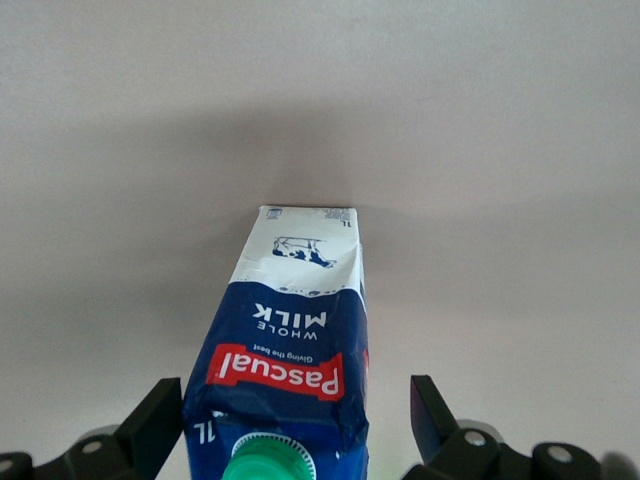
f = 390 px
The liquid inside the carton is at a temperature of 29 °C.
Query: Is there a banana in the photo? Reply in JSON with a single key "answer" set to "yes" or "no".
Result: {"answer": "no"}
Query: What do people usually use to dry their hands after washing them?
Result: A towel
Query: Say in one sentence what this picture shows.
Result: A blue and white carton of Pascual whole milk with a green cap lies on a plain pale surface between the black fingers of a gripper.
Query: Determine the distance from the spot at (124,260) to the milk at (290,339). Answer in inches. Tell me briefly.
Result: About 8.4 inches, straight-line.
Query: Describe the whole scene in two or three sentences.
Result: A milk carton with a red brand label and a green cap appears upside down against a plain, light grey surface. Black gripper fingers reach in from the bottom left and bottom right, on either side of the carton. Soft shadows fall on the surface around it.
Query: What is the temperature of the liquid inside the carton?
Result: The liquid inside the carton is at 29 °C.
